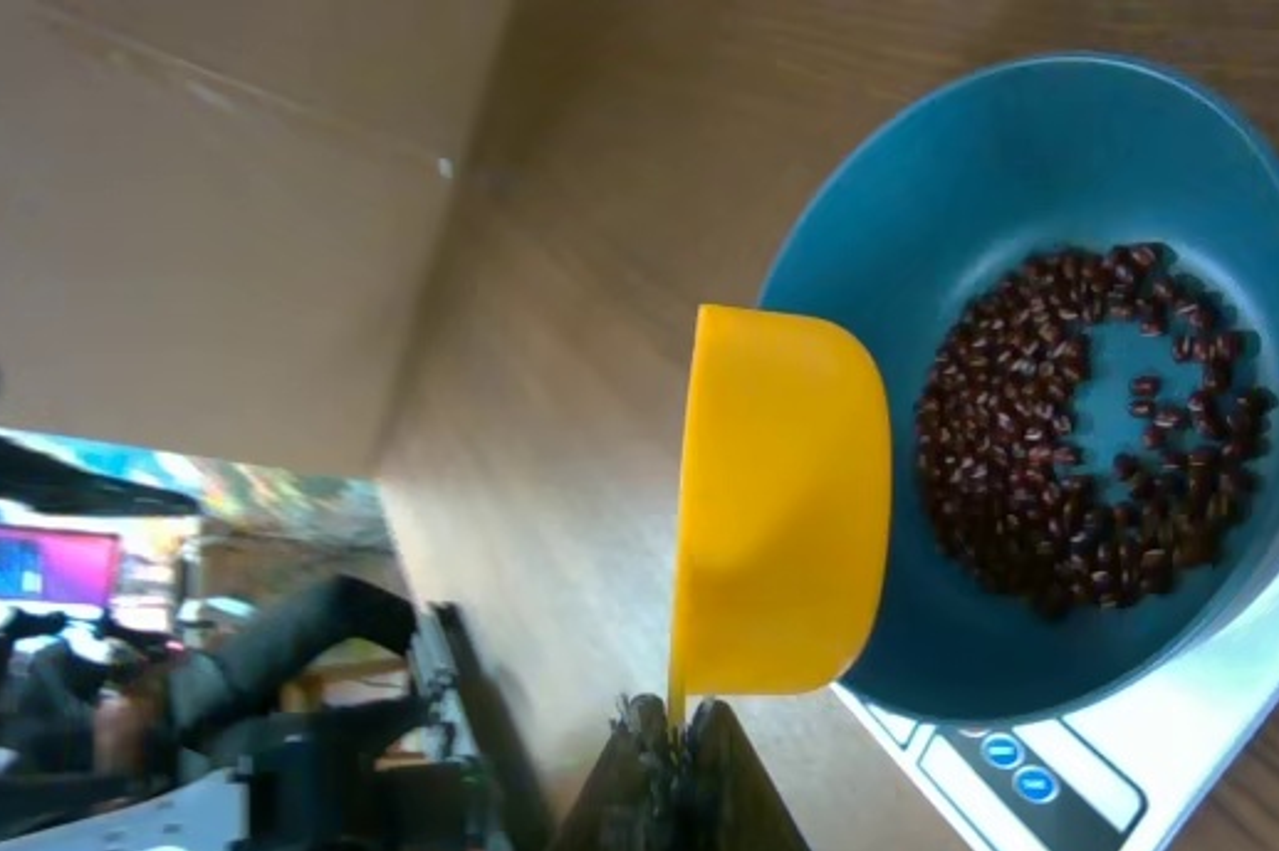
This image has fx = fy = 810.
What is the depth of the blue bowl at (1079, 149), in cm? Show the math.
True span ≈ 16.2 cm
Edge pixels: (994, 68), (1127, 680)
Apparent span = √((1127 - 994)² + (680 - 68)²) = 626 px
Depth = focal length · true span / apparent span = 810 · 16.2 / 626 = 21.0 cm
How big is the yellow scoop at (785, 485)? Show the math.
True span ≈ 4.9 cm
Edge pixels: (773, 692), (795, 316)
Apparent span = √((795 - 773)² + (692 - 316)²) = 377 px
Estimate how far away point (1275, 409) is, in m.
0.198
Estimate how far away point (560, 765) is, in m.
0.529
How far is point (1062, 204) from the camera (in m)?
0.240
